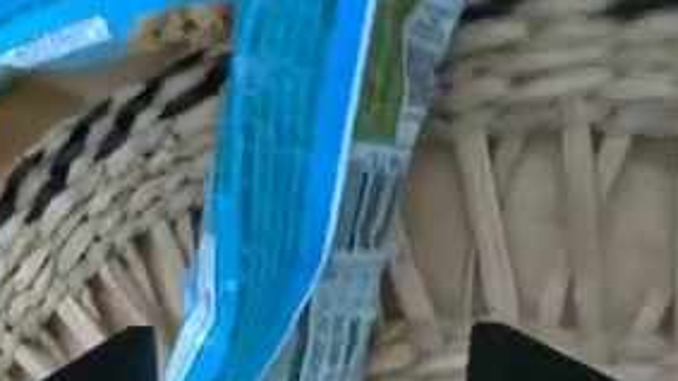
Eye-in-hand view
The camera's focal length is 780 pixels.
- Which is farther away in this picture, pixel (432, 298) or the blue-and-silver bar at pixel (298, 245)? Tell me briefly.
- Pixel (432, 298).
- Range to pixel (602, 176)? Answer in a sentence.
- The depth is 0.136 m.
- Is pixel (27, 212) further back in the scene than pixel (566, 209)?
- Yes
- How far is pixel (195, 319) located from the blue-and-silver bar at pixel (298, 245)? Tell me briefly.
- Somewhere around 0.025 m.
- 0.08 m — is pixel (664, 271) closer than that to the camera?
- No
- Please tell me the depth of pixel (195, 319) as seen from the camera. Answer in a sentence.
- Its depth is about 0.135 m.
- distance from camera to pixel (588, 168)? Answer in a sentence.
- It's about 0.136 m away.
